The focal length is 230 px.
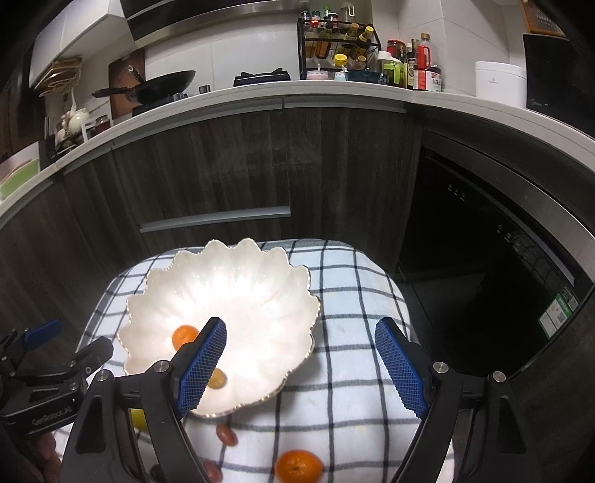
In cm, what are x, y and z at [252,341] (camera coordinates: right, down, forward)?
(-6.6, 11.8, 29.7)

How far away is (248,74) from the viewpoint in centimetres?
62.0

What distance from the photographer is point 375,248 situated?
2.764 feet

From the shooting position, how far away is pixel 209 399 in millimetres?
219

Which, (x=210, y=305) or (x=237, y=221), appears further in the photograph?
(x=237, y=221)

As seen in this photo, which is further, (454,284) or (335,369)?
(454,284)

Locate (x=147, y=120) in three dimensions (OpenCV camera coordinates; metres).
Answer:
(-0.443, -0.393, 0.465)

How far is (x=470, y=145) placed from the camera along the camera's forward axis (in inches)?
13.67

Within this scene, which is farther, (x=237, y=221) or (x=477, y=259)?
(x=237, y=221)

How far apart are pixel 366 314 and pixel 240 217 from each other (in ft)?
1.76

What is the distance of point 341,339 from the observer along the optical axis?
0.30 m

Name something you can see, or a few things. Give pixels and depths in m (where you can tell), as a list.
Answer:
- red grape [227, 434]: 0.185 m
- mandarin [185, 336]: 0.260 m
- cloth [353, 297]: 0.351 m
- brownish fruit [216, 379]
- bowl [260, 275]: 0.366 m

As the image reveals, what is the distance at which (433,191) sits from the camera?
54.2 centimetres

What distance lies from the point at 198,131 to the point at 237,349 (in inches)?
22.97

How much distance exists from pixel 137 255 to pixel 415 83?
1.24 m

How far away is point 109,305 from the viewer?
33.9cm

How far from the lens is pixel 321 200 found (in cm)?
70.9

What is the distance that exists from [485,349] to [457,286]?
181mm
